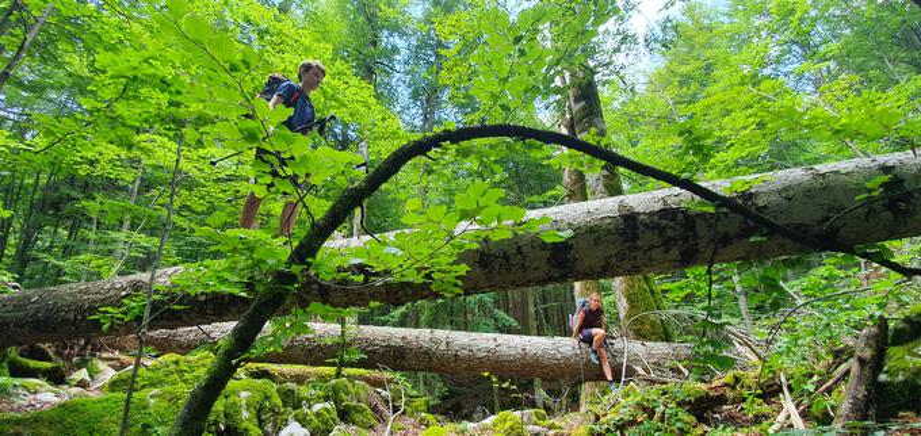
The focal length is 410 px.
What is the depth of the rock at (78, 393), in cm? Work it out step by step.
Endpoints: (67, 394), (92, 392)
True size ≈ 30.3 cm
Size in the image = sqrt((92 - 67)^2 + (394 - 392)^2) = 25 px
Depth = focal length * true size / size in the image = 410 * 30.3 / 25 = 496.9 cm
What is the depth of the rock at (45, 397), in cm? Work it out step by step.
Endpoints: (33, 396), (60, 397)
True size ≈ 30.0 cm
Size in the image = sqrt((60 - 33)^2 + (397 - 396)^2) = 27 px
Depth = focal length * true size / size in the image = 410 * 30.0 / 27 = 455.6 cm
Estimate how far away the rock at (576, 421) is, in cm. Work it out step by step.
Endpoints: (561, 423), (594, 416)
True size ≈ 37.8 cm
Size in the image = sqrt((594 - 561)^2 + (423 - 416)^2) = 34 px
Depth = focal length * true size / size in the image = 410 * 37.8 / 34 = 455.8 cm
